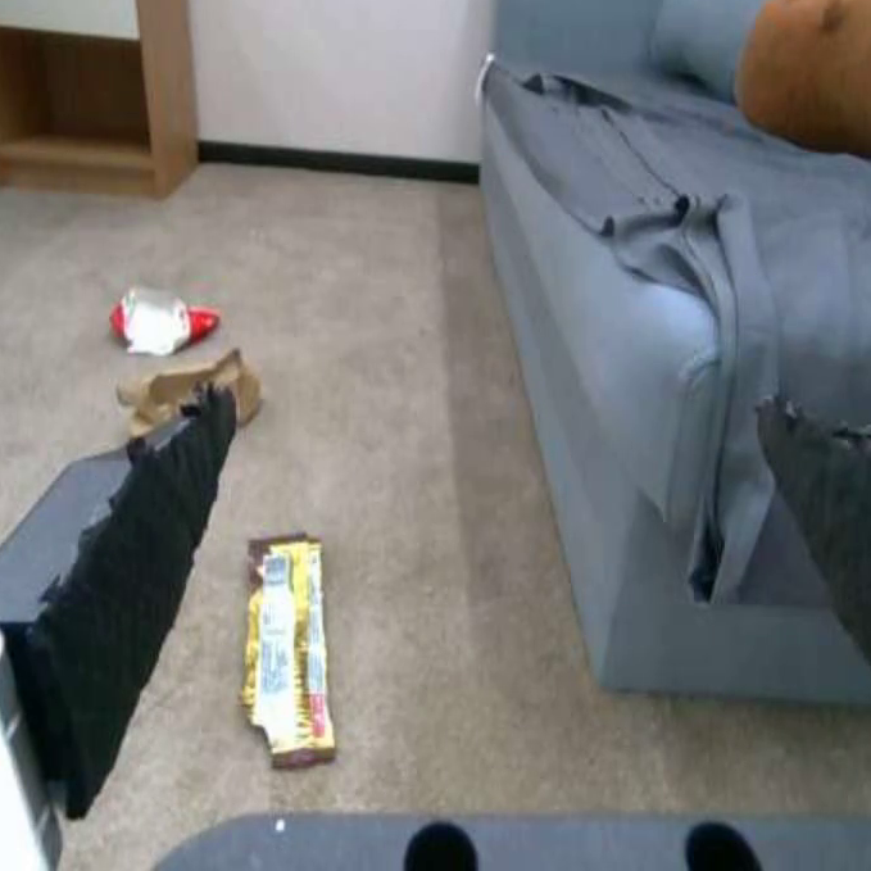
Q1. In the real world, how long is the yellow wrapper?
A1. 20.3 centimeters

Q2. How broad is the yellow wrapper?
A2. 7.2 centimeters

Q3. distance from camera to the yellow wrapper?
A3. 58.4 centimeters

